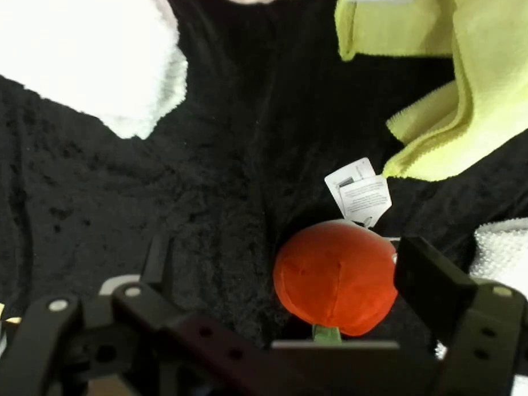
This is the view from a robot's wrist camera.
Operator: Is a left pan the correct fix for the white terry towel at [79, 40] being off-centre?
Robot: Yes
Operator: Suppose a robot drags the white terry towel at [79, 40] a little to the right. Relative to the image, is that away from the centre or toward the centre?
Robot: Toward the centre
